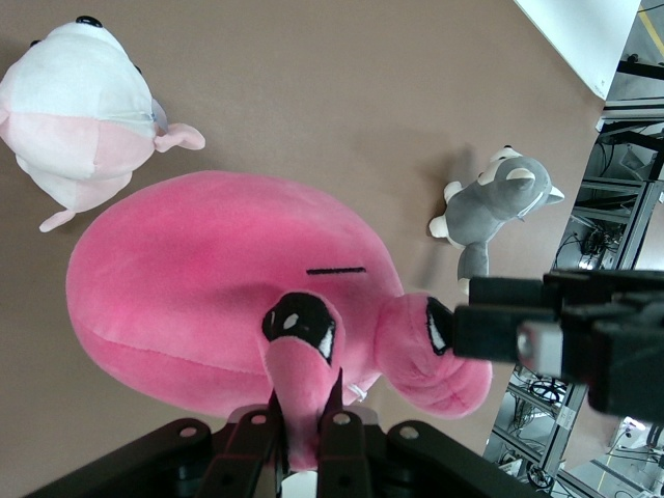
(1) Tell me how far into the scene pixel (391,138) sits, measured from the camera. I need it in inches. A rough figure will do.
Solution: 25
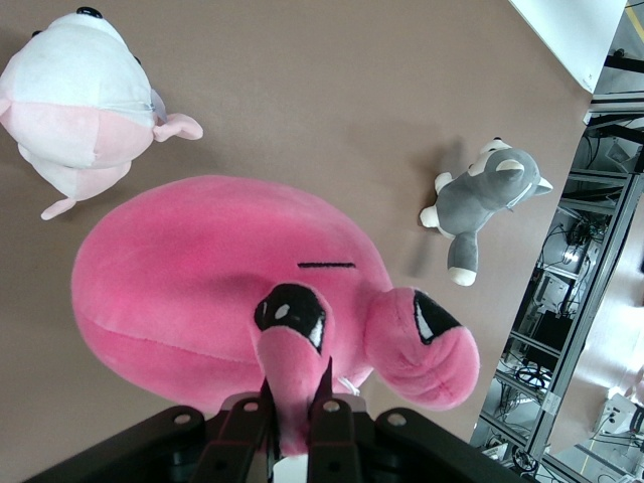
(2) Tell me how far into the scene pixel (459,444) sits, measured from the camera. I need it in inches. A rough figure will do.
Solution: 4
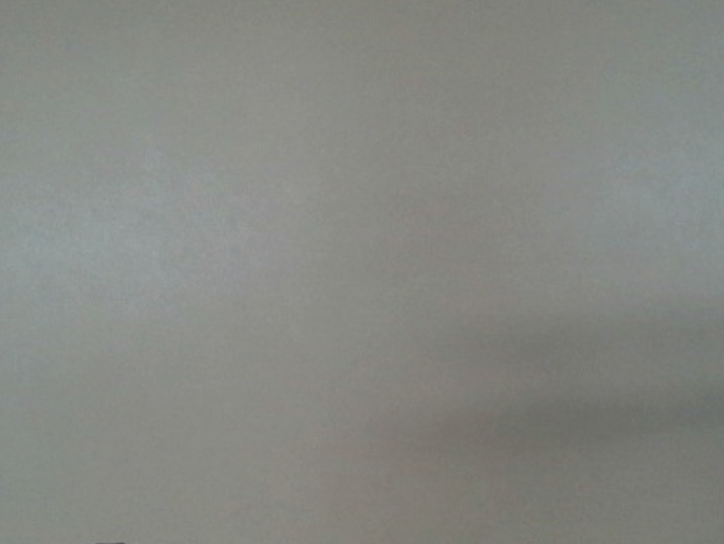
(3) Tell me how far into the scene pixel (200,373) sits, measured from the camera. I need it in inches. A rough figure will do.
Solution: 24
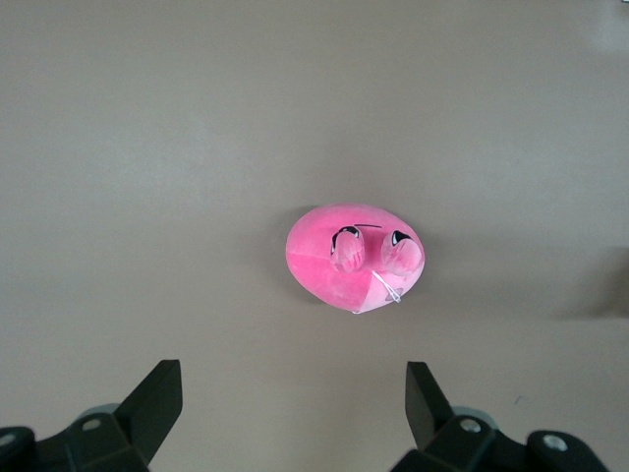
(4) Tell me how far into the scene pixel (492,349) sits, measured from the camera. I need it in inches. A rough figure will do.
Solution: 25
